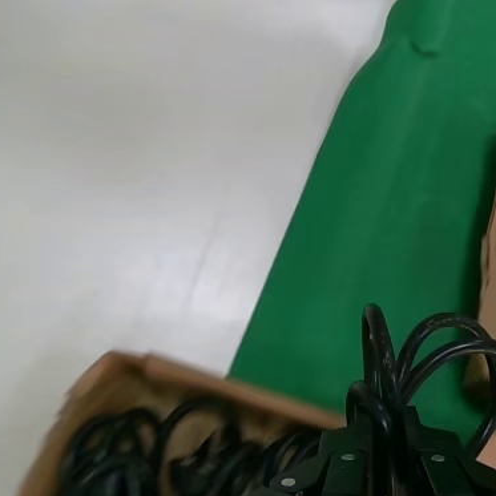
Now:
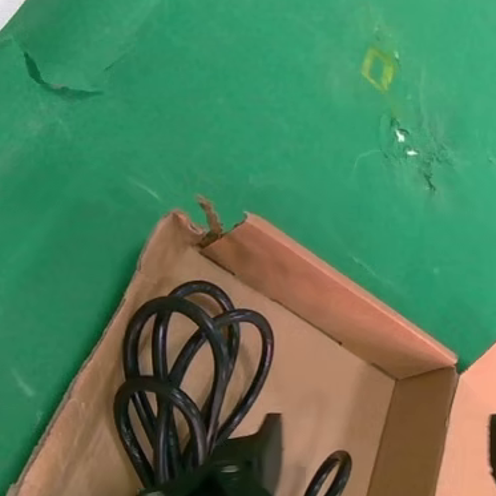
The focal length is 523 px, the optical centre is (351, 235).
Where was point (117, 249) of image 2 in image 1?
[472, 139]
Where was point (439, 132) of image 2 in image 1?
out of view
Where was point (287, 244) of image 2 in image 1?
out of view
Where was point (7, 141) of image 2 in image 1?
[414, 86]
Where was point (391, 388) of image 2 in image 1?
out of view
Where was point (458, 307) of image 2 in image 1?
out of view
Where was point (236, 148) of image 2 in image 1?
out of view
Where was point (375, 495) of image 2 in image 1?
out of view
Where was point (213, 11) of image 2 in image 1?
out of view
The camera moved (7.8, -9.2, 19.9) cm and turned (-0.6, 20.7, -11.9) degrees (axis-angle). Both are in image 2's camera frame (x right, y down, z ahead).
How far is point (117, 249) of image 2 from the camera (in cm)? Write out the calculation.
Same point in image 1: (472, 139)
Lens distortion: small
Corrected for the turn = (472, 139) rotated by (0.6, -20.7, 11.9) degrees = (299, 143)
Disparity in x = 299 - 117 = 182 px
Pixels from centre = 299 - 351 = -52 px
Depth = (focal length * move right - pixels from centre * move ahead) / disparity = (523 * 7.8 - (-52) * 19.9) / 182 = (4079.4 - (-1034.8)) / 182 = 5114.2 / 182 = 28.1 cm
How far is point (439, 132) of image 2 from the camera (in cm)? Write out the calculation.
Same point in image 1: out of view, so can't triangulate
Depth by eye: about 49.2 cm
